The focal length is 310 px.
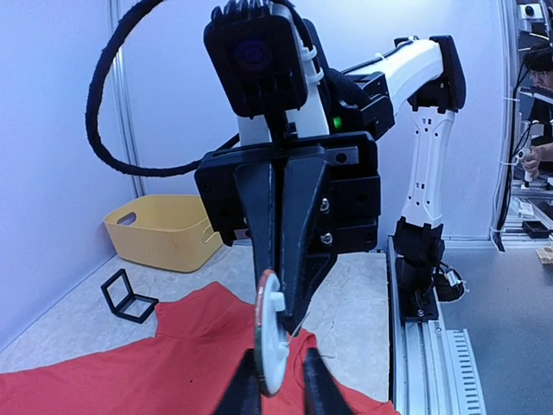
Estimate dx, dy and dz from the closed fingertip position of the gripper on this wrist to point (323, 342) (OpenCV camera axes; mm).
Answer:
(73, 164, 358)

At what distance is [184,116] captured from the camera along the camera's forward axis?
77.0 cm

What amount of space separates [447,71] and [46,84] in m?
0.81

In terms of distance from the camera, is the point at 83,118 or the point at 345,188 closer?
the point at 345,188

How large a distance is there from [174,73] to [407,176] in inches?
25.68

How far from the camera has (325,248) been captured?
16.1 centimetres

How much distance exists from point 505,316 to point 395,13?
0.65 meters

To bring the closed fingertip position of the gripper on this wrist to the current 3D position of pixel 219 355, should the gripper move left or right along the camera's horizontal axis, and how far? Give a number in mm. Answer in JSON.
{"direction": "left", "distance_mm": 91}

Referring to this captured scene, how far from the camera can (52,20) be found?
1.651 ft

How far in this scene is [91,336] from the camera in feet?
1.54

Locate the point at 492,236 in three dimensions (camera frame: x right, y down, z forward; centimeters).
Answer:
(55.0, 7.2, 64.3)

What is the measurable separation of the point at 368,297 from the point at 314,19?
1.969 feet

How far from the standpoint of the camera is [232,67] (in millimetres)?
116

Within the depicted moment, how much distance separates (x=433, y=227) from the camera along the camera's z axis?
452mm

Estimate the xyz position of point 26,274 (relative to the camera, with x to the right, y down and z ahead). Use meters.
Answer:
(-0.558, 0.148, 0.507)

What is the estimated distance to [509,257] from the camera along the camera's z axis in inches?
22.68

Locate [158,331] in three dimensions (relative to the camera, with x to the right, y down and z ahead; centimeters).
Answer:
(-21.1, 22.0, 48.6)

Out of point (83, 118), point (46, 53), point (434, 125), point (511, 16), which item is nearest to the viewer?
point (434, 125)

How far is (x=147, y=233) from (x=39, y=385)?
1.317 feet

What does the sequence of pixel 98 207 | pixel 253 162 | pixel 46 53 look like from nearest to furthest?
pixel 253 162, pixel 46 53, pixel 98 207

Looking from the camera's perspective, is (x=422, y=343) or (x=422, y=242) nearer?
(x=422, y=343)

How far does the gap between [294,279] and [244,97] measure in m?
0.08

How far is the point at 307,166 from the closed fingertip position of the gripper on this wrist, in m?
0.09

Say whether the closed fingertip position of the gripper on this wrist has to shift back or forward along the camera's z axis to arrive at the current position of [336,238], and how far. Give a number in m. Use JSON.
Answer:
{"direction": "forward", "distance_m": 0.074}

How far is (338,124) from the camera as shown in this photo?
22.8 centimetres

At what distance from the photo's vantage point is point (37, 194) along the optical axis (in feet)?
1.79

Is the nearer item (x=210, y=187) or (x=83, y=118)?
(x=210, y=187)
